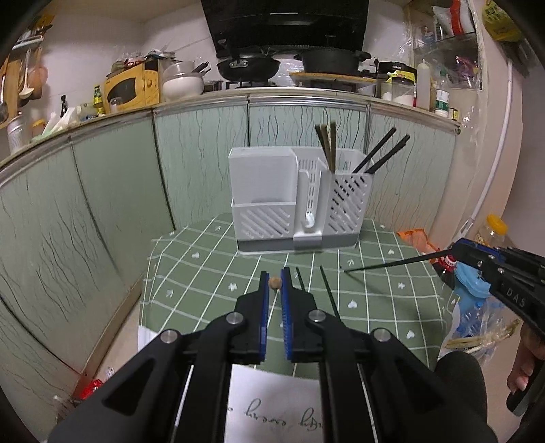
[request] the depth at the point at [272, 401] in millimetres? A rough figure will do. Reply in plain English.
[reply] I'd say 175 mm.
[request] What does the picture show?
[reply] Black gripper jaws reach over a green gridded surface toward a white slotted holder with sticks in it, with cookware on a counter behind.
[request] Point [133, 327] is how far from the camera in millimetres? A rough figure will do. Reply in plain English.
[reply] 656 mm.
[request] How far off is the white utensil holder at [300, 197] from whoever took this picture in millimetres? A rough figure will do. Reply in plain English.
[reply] Depth: 333 mm.
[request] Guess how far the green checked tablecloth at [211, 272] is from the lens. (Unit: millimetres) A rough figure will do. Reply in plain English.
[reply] 348 mm.
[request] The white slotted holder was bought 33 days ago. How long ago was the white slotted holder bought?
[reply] It was bought 33 days ago.
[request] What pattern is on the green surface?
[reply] A grid of broken white lines
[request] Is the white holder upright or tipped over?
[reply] The white holder is standing upright.
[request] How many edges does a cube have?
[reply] Twelve edges
